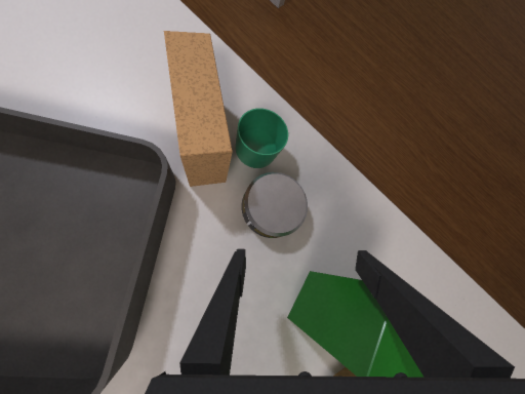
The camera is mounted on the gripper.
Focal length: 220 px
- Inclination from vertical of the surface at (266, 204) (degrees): 90°
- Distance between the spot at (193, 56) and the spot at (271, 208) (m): 0.187 m
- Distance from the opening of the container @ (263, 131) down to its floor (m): 0.045 m
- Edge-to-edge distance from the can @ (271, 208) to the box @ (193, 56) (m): 0.030 m
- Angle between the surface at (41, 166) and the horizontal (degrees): 0°
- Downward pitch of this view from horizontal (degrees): 70°
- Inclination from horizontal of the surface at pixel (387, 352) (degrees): 0°
